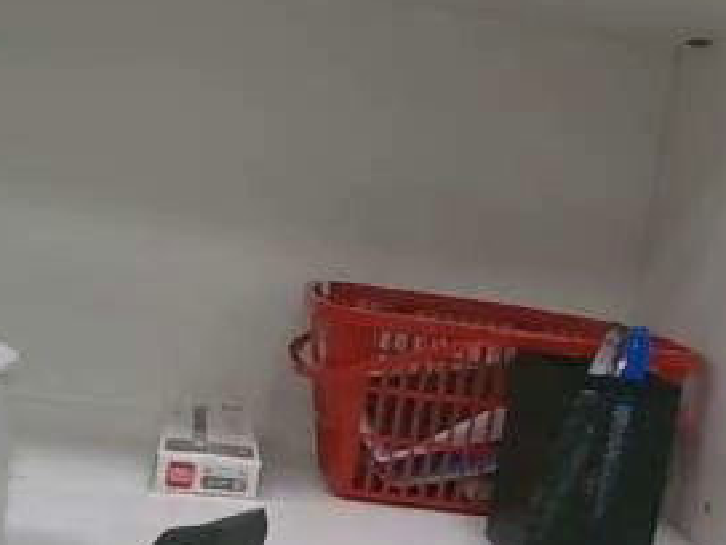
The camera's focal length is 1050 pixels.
**Question:** Which sits further from the lens, the point at (396, 383) or the point at (22, 367)? Answer in JSON.
**Answer:** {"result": "point at (22, 367)"}

**Question:** distance the point at (76, 484) and the point at (719, 212)
I need it in cm. Answer in JSON.
**Answer:** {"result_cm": 42.6}

**Question:** What's the spatial distance between the point at (396, 383) and the point at (361, 49), in cm? Answer in JSON.
**Answer:** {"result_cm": 27.6}

**Question:** Find the distance between the point at (719, 212) and the camera. I need it in cm. Answer in JSON.
**Answer:** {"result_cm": 66.5}

